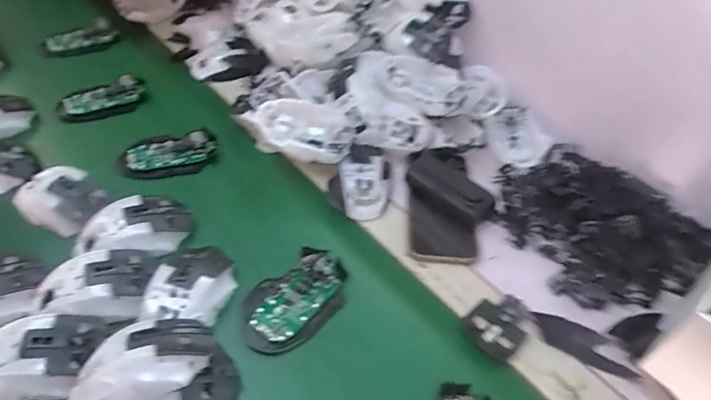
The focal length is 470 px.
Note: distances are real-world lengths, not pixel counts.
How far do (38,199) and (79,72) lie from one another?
0.302m

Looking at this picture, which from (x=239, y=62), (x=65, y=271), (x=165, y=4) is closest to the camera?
(x=65, y=271)

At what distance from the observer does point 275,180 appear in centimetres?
59.3

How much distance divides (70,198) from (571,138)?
1.994 ft

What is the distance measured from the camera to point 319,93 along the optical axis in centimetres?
63.3

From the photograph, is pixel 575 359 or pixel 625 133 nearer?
pixel 575 359

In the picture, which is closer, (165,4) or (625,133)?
(625,133)

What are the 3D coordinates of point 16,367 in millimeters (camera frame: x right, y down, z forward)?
(-272, 134, 379)

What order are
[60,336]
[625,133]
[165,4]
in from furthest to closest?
[165,4] → [625,133] → [60,336]

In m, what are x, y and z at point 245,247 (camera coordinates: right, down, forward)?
(-0.124, 0.054, 0.533)

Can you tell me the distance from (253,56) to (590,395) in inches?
24.90

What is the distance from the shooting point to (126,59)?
0.750 metres

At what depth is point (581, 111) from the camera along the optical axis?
614mm

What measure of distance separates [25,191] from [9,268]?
0.111 metres

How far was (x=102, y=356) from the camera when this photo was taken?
37.3 centimetres

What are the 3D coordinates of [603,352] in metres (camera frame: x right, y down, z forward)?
(0.234, 0.144, 0.445)

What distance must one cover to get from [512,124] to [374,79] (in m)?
0.202

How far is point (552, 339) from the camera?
44.0 centimetres

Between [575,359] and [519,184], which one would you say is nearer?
[575,359]

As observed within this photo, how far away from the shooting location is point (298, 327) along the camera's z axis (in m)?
0.442

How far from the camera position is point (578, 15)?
1.978 ft

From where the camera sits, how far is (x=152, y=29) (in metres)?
0.808

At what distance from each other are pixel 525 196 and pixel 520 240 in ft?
0.222
